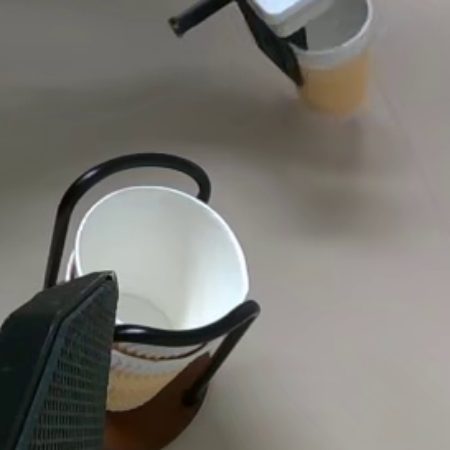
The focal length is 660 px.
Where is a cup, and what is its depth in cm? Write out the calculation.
Location: (337, 55)
Edges: (307, 45), (369, 52)
Size in the image = sqrt((369 - 307)**2 + (52 - 45)**2) = 62 px
Real size ~ 4.2 cm
Distance = focal length * real size / size in the image = 660 * 4.2 / 62 = 44.7 cm
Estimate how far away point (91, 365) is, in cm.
8.9
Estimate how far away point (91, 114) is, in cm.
42.7
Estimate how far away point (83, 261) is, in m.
0.261
